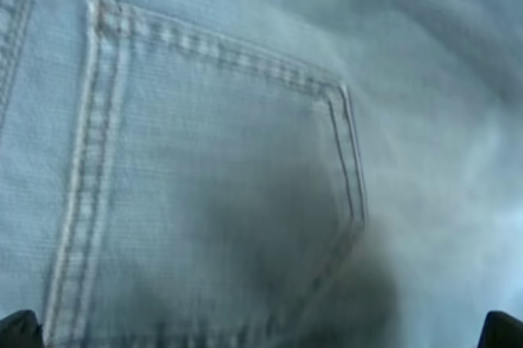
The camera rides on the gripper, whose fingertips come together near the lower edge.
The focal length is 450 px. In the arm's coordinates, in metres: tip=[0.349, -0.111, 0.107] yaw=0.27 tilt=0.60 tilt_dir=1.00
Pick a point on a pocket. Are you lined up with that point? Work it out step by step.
Pocket: pixel (212, 216)
Where the gripper would land if lowered straight down: (154, 245)
Error right in the picture ≈ 0.024 m
Error up in the picture ≈ 0.009 m
Picture right, in the arm's axes = (cos(yaw), sin(yaw)) = (cos(0.27), sin(0.27)) = (0.964, 0.267)
Picture up, in the arm's axes = (-sin(yaw), cos(yaw)) = (-0.267, 0.964)
Move = error right · picture right + error up · picture up = 0.024 · (0.964, 0.267) + 0.009 · (-0.267, 0.964) = (0.021, 0.015) m
Goal = tip + move = (0.349, -0.111) + (0.021, 0.015) = (0.370, -0.096) m
Distance to move = √(0.021² + 0.015²) = 0.026 m
Lined up (within 0.02 m)? 0.026 ≥ 0.02, so no
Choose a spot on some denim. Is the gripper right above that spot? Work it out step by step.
Denim: pixel (255, 144)
Where the gripper would land if lowered straight down: (154, 245)
Error right in the picture ≈ 0.042 m
Error up in the picture ≈ 0.039 m
Picture right, in the arm's axes = (cos(yaw), sin(yaw)) = (cos(0.27), sin(0.27)) = (0.964, 0.267)
Picture up, in the arm's axes = (-sin(yaw), cos(yaw)) = (-0.267, 0.964)
Move = error right · picture right + error up · picture up = 0.042 · (0.964, 0.267) + 0.039 · (-0.267, 0.964) = (0.030, 0.049) m
Goal = tip + move = (0.349, -0.111) + (0.030, 0.049) = (0.379, -0.062) m
Distance to move = √(0.030² + 0.049²) = 0.057 m
Lined up (within 0.02 m)? 0.057 ≥ 0.02, so no
